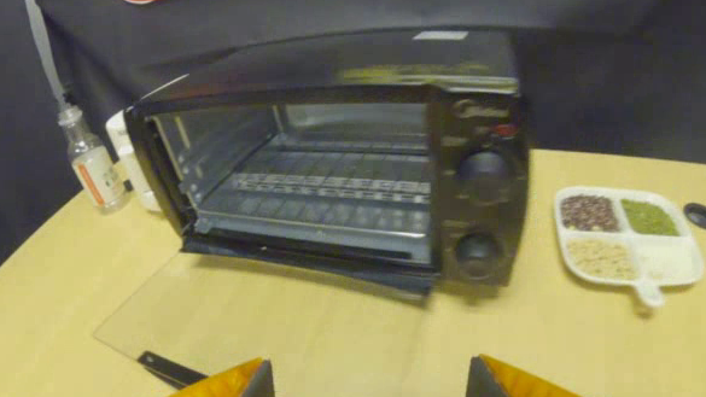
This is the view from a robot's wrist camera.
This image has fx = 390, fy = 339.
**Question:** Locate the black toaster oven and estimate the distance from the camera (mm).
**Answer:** 472,174, 229 mm

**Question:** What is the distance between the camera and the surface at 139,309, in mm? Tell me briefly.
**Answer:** Somewhere near 349 mm.

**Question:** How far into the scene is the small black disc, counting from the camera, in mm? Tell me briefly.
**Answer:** Approximately 328 mm.

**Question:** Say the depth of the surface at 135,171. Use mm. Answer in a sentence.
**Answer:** Its depth is about 454 mm.

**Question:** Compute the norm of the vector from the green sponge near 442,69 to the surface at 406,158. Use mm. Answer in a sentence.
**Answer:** I'd need a view that shows the green sponge, and this one doesn't.

